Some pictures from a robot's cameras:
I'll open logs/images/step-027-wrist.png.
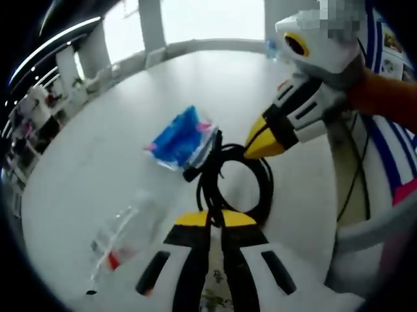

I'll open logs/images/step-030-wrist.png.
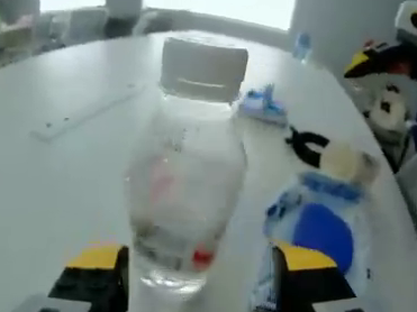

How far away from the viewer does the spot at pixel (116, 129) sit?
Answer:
35.1 cm
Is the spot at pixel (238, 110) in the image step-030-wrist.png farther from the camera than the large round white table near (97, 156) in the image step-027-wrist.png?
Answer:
yep
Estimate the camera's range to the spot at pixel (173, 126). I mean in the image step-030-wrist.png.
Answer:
8.8 cm
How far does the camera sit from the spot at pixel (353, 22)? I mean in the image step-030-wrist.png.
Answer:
174.7 cm
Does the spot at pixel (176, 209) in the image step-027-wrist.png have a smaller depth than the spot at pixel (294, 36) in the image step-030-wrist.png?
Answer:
yep
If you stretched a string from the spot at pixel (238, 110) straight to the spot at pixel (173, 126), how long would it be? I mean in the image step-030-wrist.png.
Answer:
39.4 cm
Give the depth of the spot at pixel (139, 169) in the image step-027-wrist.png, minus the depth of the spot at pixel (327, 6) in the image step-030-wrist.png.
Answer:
-155.3 cm
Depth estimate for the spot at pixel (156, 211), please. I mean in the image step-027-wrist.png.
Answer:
17.4 cm
